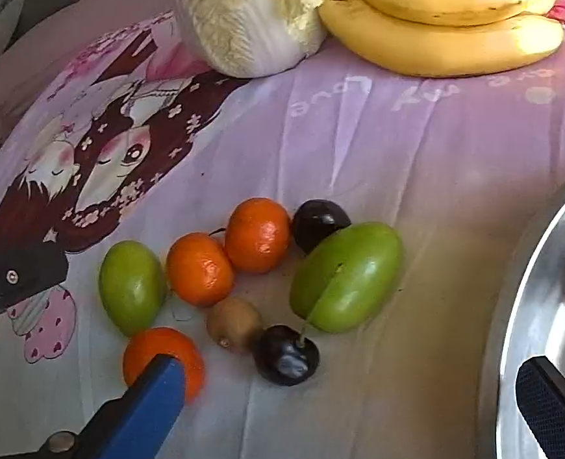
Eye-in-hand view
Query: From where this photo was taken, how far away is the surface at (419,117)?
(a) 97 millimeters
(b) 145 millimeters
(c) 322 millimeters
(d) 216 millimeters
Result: (d)
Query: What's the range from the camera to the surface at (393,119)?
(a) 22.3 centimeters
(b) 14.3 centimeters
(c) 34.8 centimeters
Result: (a)
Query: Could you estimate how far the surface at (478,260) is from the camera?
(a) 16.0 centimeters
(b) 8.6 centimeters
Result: (a)
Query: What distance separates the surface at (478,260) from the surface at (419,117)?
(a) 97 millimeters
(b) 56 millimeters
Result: (a)
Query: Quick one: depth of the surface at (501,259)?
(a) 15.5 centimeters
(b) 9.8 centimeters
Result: (a)
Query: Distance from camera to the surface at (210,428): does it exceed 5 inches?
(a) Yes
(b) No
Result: (a)
